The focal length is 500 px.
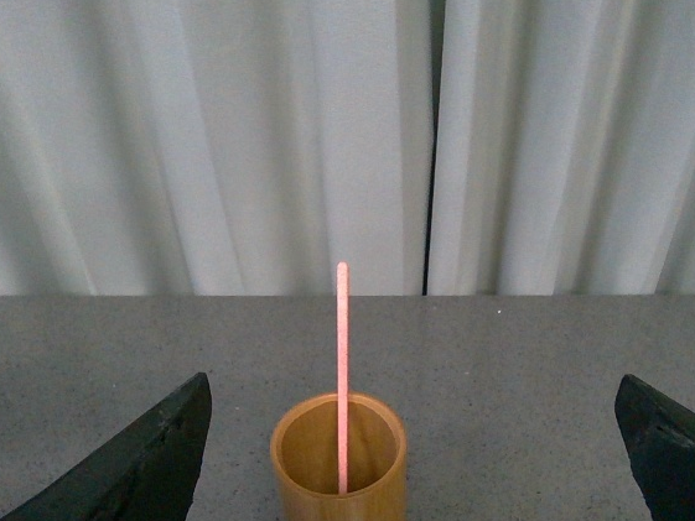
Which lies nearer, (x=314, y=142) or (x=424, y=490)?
(x=424, y=490)

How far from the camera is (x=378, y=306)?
2.124 feet

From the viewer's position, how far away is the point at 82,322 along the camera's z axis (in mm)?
647

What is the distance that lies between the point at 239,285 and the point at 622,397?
2.025ft

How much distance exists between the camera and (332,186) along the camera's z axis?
23.45 inches

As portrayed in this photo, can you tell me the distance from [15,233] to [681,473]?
78.9 centimetres

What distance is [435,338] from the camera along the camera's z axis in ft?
1.909

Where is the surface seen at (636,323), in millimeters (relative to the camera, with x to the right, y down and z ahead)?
(356, 78, 590)

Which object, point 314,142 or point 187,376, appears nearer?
point 187,376

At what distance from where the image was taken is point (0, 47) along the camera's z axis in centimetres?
54.2

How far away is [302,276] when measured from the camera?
69.0 cm

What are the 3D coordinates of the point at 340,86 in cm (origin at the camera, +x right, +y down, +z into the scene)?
(-0.8, -18.6, 53.3)

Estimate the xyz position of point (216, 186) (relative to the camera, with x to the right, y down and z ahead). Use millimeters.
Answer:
(-156, -88, 598)

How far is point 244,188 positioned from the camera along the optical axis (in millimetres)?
600

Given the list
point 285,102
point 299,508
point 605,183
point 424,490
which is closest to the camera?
point 299,508

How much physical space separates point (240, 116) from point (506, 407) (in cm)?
41.8

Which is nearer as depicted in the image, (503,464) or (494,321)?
(503,464)

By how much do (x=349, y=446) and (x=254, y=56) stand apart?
41.1cm

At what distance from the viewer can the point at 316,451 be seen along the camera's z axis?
1.064 ft

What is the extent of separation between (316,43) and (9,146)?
16.08 inches

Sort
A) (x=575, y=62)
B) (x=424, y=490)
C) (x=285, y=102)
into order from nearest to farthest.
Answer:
1. (x=424, y=490)
2. (x=575, y=62)
3. (x=285, y=102)

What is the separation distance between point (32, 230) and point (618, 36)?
76.0 cm

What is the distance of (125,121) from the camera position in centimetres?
59.6
